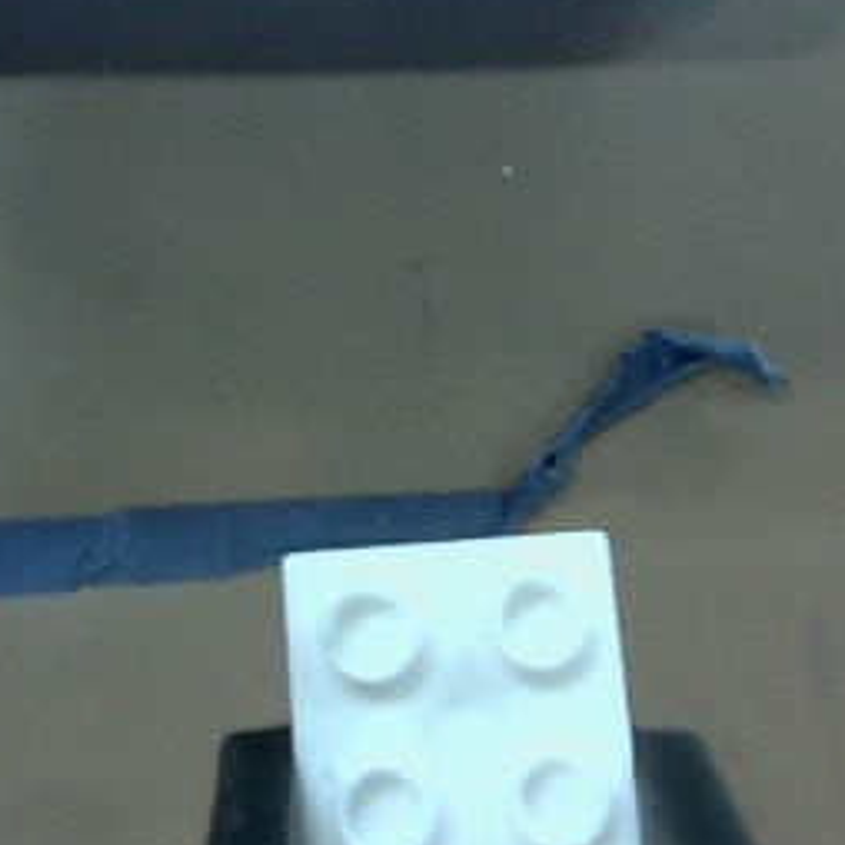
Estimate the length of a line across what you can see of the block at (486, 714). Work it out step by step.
True span ≈ 3.2 cm
Edge pixels: (292, 731), (627, 703)
Span in pixels = √((627 − 292)² + (731 − 703)²) = 336 px
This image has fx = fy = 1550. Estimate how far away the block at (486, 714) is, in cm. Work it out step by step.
Depth = focal length × true span / span in pixels = 1550 × 3.2 / 336 = 14.8 cm
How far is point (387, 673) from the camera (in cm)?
14.7
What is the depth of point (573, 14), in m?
0.230
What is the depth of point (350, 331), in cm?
21.6
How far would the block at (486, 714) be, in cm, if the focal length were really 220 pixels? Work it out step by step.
Depth = focal length × true span / span in pixels = 220 × 3.2 / 336 = 2.1 cm
